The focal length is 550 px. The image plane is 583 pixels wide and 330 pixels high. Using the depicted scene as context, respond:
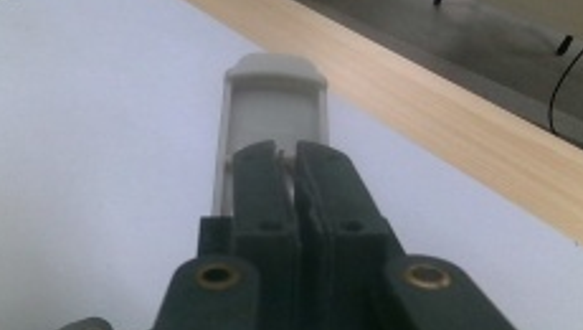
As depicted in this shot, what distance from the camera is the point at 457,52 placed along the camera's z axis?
168.0 cm

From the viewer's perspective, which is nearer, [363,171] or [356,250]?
[356,250]

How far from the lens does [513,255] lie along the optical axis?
0.897 ft

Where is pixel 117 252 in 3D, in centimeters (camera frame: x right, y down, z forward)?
(-8.0, 4.0, 24.7)

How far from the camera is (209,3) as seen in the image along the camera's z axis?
0.451 m

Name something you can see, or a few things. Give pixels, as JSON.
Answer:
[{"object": "pale grey flat handle", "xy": [275, 110]}]

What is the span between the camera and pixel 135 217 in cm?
26.3

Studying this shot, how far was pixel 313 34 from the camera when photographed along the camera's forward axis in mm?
437

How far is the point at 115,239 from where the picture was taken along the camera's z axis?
0.252m

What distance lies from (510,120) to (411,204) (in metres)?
0.139

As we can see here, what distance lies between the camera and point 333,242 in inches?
3.08

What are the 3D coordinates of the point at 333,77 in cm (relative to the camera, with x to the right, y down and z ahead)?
(2.9, -6.2, 39.5)

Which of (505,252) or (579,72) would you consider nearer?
(505,252)

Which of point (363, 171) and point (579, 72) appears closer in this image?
point (363, 171)

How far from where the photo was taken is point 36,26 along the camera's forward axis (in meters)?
0.371

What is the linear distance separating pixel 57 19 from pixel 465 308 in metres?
0.387

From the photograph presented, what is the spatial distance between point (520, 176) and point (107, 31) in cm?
28.6

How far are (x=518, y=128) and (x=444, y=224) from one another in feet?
0.445
